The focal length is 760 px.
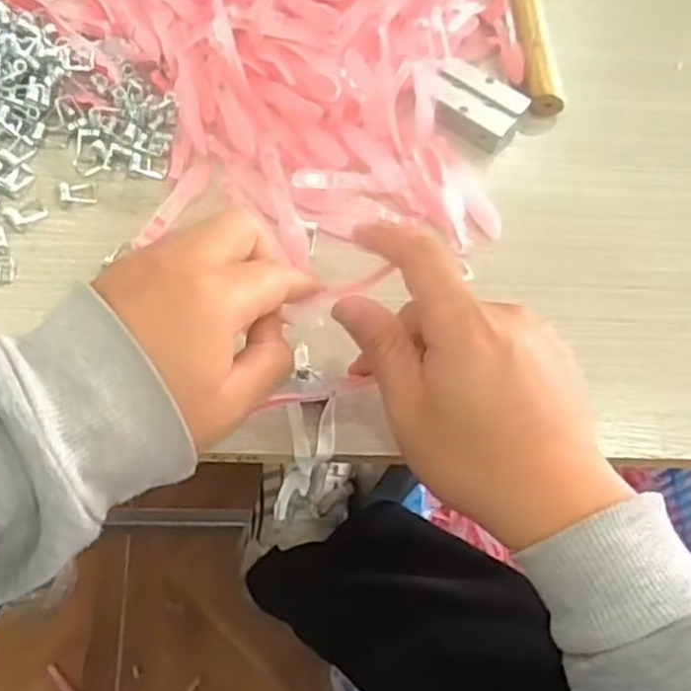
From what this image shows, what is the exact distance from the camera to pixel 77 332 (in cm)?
29.8

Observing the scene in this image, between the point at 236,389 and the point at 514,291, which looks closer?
the point at 236,389

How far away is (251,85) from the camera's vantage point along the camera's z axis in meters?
0.487

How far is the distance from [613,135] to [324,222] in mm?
219

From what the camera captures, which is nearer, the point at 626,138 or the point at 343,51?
the point at 343,51

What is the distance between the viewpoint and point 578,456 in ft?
1.062

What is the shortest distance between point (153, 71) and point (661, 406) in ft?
1.228

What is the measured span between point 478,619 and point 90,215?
0.357 m

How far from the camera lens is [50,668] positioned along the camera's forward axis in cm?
100.4

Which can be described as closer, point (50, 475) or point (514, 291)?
point (50, 475)

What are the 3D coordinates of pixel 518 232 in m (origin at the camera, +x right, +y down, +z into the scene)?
(0.105, -0.070, 0.491)

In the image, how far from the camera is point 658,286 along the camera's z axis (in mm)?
492

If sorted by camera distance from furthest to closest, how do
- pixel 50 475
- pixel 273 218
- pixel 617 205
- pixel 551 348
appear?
pixel 617 205
pixel 273 218
pixel 551 348
pixel 50 475

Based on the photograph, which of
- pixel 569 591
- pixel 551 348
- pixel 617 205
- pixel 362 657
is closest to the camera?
pixel 569 591

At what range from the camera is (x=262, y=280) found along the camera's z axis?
0.324 metres

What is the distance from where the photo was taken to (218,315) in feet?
0.981

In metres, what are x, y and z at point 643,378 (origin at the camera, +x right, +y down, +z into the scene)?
(0.168, 0.020, 0.458)

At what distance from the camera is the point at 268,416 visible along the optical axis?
0.405m

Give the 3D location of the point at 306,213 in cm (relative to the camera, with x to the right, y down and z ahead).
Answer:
(-2.5, -8.0, 46.7)

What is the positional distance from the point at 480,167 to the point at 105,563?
0.836m

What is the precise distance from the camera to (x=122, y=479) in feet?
0.961

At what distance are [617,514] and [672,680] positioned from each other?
0.203 feet

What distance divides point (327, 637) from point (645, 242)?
1.346ft
